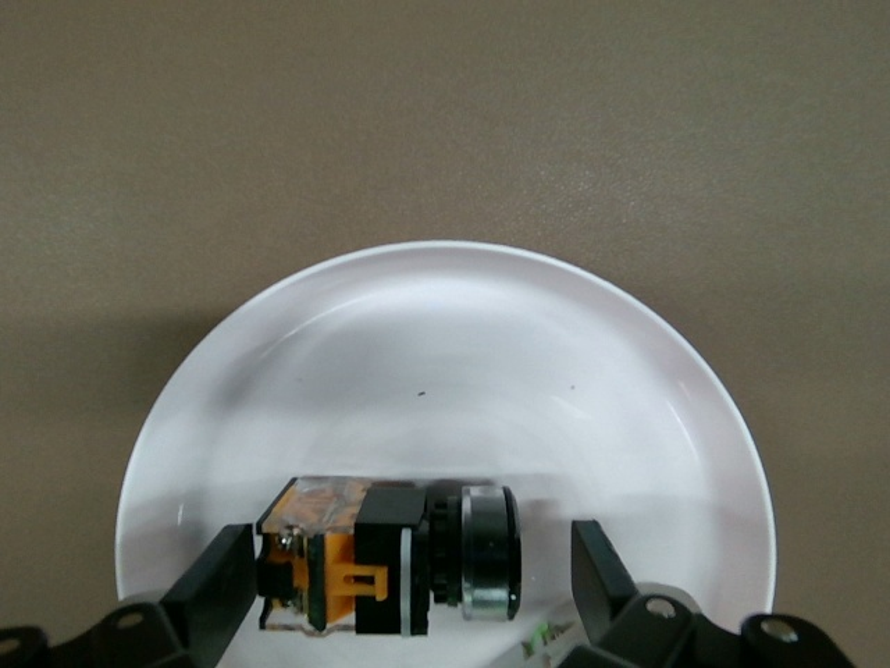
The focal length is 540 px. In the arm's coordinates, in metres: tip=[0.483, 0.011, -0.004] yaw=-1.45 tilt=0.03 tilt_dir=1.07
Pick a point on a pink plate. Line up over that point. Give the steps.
Pink plate: pixel (445, 347)
Where the gripper would land: (412, 532)
Gap right in the picture ≈ 0.011 m
Gap up in the picture ≈ 0.056 m
Picture right, in the arm's axes = (cos(yaw), sin(yaw)) = (cos(-1.45), sin(-1.45)) = (0.121, -0.993)
Picture up, in the arm's axes = (-sin(yaw), cos(yaw)) = (0.993, 0.121)
Move = gap right × picture right + gap up × picture up = 0.011 × (0.121, -0.993) + 0.056 × (0.993, 0.121) = (0.057, -0.004) m
New position = tip + move = (0.483, 0.011) + (0.057, -0.004) = (0.540, 0.007) m
Distance to move = √(0.057² + (-0.004)²) = 0.057 m
Lined up before moving (within 0.02 m)? 0.057 ≥ 0.02, so no
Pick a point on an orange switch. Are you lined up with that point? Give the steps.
Orange switch: pixel (388, 557)
Where the gripper would land: (412, 532)
Gap right in the picture ≈ -0.003 m
Gap up in the picture ≈ 0.007 m, after correcting for the viewing angle (in raw pixels, the point is below the landing spot)
Picture right, in the arm's axes = (cos(yaw), sin(yaw)) = (cos(-1.45), sin(-1.45)) = (0.121, -0.993)
Picture up, in the arm's axes = (-sin(yaw), cos(yaw)) = (0.993, 0.121)
Move = gap right × picture right + gap up × picture up = -0.003 × (0.121, -0.993) + 0.007 × (0.993, 0.121) = (0.007, 0.004) m
New position = tip + move = (0.483, 0.011) + (0.007, 0.004) = (0.490, 0.015) m
Distance to move = √(0.007² + 0.004²) = 0.008 m
Lined up (within 0.02 m)? 0.008 < 0.02, so yes
